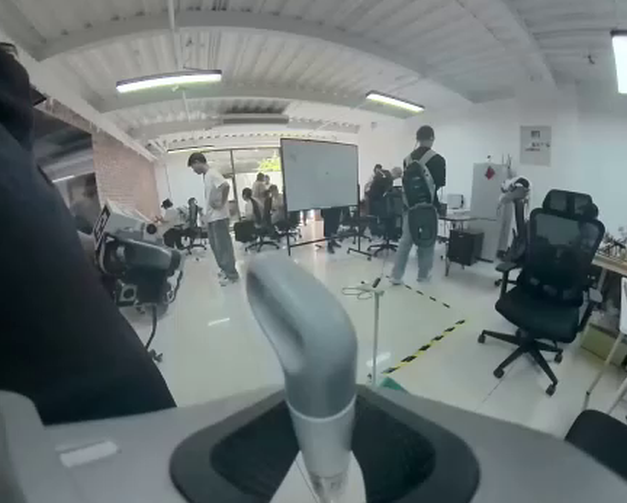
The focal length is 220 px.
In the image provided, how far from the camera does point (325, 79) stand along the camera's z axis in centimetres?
337.5

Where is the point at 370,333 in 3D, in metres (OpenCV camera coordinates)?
(0.451, 0.644, 1.612)

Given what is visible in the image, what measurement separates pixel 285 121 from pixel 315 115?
2.950ft

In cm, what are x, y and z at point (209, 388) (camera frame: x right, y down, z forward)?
(-67.5, 84.9, 116.7)

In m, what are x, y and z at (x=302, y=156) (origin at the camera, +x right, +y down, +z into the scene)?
(-0.147, -1.230, 2.768)

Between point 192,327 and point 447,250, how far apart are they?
11.655 feet

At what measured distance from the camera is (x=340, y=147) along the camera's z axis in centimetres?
302.3

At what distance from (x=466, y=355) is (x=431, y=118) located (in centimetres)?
469.5

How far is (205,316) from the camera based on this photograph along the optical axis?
2.059 meters

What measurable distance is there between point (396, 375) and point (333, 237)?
2.829 metres

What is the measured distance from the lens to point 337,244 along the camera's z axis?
171.86 inches

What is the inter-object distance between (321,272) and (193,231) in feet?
11.665

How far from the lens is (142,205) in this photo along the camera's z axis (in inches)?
166.06

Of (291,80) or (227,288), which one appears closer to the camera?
(227,288)

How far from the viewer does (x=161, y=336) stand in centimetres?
172.6

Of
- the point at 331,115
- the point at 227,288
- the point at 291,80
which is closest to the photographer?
the point at 227,288

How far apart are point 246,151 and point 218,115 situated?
144.4 cm

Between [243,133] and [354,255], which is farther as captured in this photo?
[243,133]

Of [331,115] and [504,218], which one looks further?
[331,115]

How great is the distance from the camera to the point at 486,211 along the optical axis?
284.6 centimetres

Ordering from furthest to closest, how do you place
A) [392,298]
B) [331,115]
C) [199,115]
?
[331,115] → [199,115] → [392,298]

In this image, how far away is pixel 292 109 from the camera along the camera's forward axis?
15.452ft

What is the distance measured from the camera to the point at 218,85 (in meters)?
3.109
